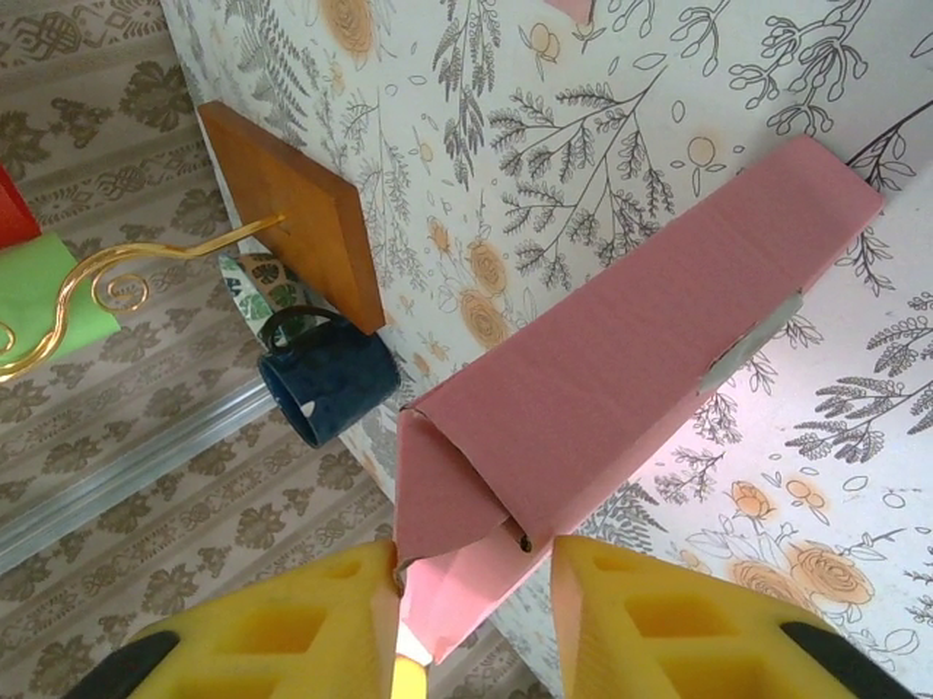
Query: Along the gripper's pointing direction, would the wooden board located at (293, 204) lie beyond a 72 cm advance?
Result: No
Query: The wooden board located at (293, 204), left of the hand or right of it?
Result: left
